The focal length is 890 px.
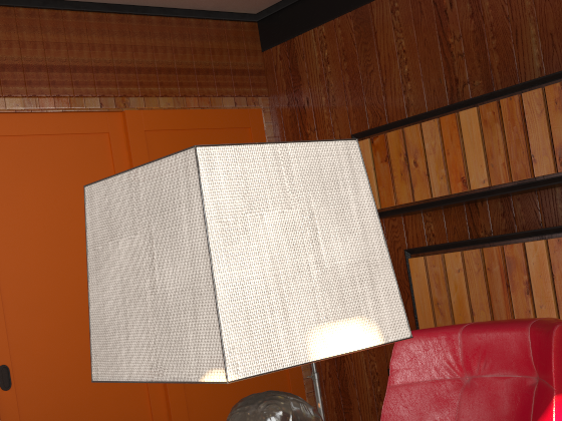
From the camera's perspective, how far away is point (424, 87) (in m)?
4.10

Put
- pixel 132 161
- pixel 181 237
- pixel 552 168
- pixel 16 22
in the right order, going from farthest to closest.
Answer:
pixel 132 161 → pixel 16 22 → pixel 552 168 → pixel 181 237

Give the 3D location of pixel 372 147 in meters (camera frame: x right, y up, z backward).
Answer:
(0.39, 0.27, -3.92)

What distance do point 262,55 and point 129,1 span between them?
876 mm

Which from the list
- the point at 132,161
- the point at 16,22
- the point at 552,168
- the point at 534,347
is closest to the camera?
the point at 534,347

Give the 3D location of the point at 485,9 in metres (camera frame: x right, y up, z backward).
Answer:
(0.84, 0.83, -3.83)

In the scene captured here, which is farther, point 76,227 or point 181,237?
point 76,227

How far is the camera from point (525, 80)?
372 centimetres

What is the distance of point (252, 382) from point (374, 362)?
0.63m

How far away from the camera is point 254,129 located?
15.7 ft

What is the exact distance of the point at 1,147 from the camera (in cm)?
386

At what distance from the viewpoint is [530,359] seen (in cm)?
253

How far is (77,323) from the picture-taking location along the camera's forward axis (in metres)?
3.97

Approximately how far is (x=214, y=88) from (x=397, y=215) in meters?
1.29

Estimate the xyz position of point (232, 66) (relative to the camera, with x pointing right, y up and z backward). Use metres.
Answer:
(-0.26, 0.76, -4.73)

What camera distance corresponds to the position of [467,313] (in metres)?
3.61

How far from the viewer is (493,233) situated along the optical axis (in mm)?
3875

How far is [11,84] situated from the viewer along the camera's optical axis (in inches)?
153

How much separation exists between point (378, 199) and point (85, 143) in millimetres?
1382

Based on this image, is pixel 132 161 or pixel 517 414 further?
pixel 132 161

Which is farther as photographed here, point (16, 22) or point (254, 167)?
point (16, 22)

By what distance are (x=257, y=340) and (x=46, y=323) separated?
304 centimetres

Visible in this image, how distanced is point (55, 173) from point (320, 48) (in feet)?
4.87
